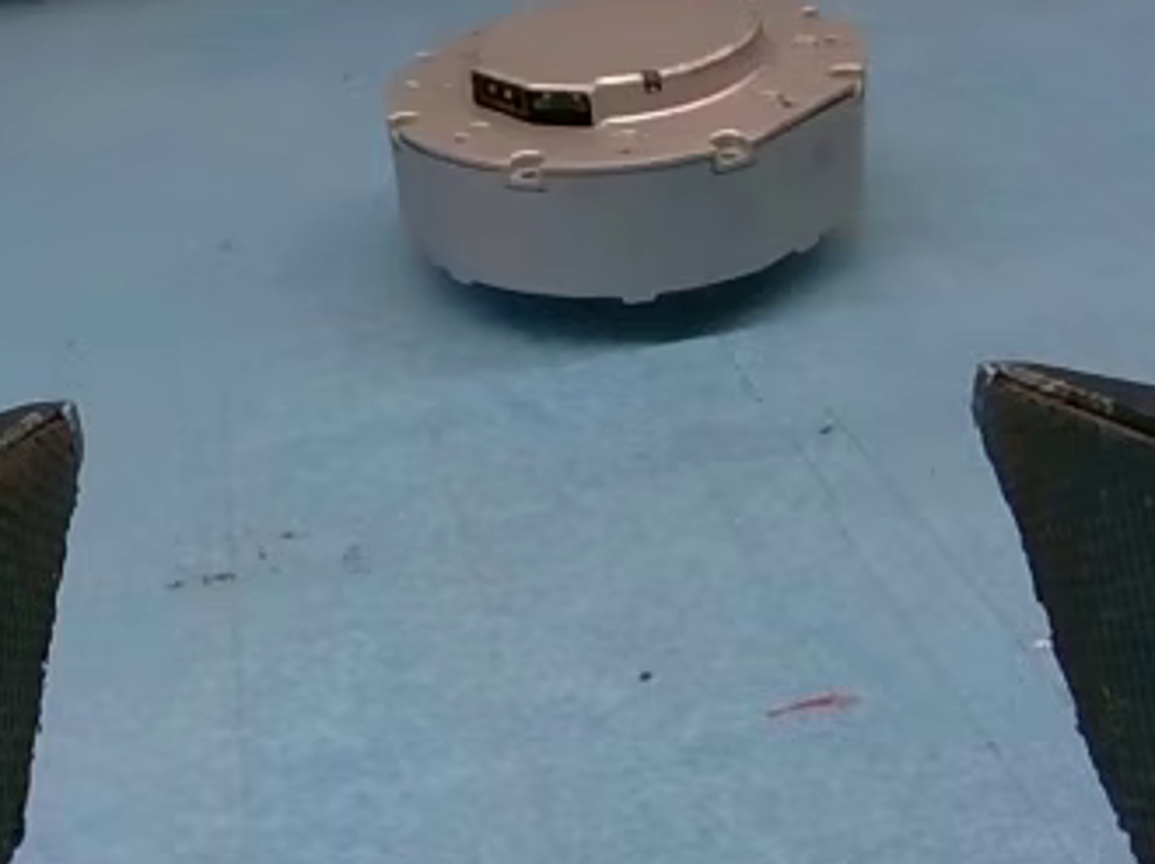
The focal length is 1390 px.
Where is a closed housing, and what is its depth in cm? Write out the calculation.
Location: (628, 208)
Endpoints: (390, 143), (862, 143)
Span in the image = 862 - 390 = 472 px
Real span ~ 9.2 cm
Depth = focal length * real span / span in the image = 1390 * 9.2 / 472 = 27.1 cm
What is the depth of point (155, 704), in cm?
18.8
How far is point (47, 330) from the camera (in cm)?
28.2
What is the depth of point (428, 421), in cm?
24.1
